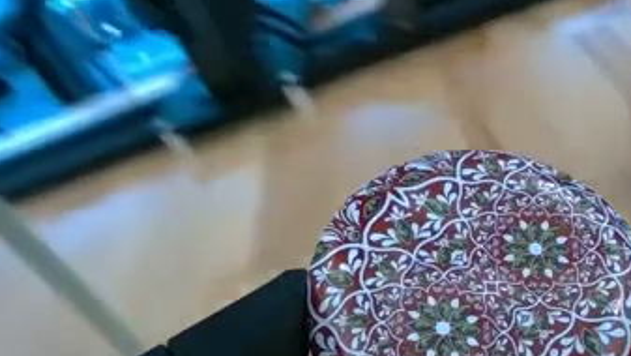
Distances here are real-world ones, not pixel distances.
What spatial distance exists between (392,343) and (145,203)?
0.42 m

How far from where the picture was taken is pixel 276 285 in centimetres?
10.0

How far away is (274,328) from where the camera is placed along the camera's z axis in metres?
0.09

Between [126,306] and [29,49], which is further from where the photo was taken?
[29,49]

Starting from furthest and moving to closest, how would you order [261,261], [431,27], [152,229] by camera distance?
[431,27], [152,229], [261,261]

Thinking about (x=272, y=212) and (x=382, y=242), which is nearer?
(x=382, y=242)

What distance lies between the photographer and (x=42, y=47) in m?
2.15

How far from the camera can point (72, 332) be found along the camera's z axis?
39.3 centimetres

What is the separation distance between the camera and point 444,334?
91 millimetres

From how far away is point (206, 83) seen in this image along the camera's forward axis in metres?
0.54

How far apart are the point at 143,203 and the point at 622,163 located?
0.34 m

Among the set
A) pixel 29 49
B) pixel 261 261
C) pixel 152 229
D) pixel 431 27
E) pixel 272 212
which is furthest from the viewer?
pixel 29 49

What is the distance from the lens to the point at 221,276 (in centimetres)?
36.9

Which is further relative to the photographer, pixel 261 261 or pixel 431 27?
pixel 431 27

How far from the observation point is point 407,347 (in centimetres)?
9.1

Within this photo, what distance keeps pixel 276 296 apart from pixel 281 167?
13.66 inches

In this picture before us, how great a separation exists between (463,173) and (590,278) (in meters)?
0.03

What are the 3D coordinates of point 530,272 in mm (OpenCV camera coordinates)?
(36, 16, 96)

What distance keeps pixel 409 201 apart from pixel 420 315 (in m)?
0.02

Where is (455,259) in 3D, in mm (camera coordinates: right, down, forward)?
(24, 14, 100)

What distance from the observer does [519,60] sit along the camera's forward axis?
41.8 cm

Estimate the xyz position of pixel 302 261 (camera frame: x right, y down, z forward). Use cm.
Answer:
(-0.6, 4.7, 34.8)

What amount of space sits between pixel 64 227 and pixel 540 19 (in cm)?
40.5
